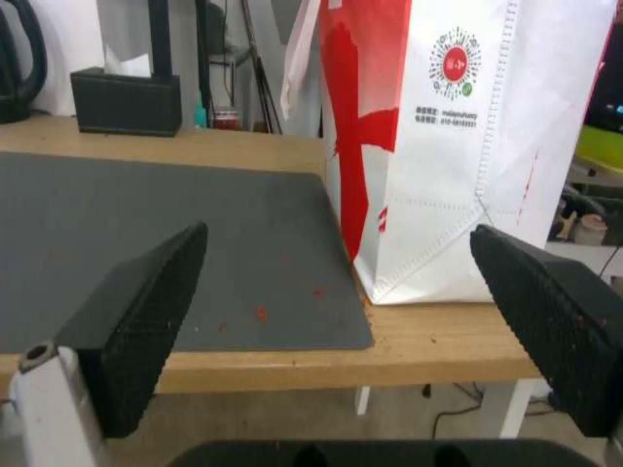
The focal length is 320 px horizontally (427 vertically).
- What's the camera depth reading for the spot at (459, 373)?
- Estimated at 29.0 cm.
- What's the camera depth reading for the spot at (60, 248)?
- Estimated at 35.1 cm.
- What's the camera depth reading for the spot at (541, 191)?
- Estimated at 30.4 cm.
- What's the camera depth reading for the spot at (32, 439)?
- Estimated at 5.6 cm.
- What's the camera depth reading for the spot at (294, 207)?
- Estimated at 50.8 cm.
- What's the camera depth reading for the spot at (568, 65)?
- Estimated at 27.1 cm.
- The spot at (484, 374) is less than 20 cm from camera, true? Reply YES or NO.
- NO.
- If I drew a straight line from the spot at (484, 374) to the spot at (541, 191), how long would it be?
- About 14.5 cm, straight-line.
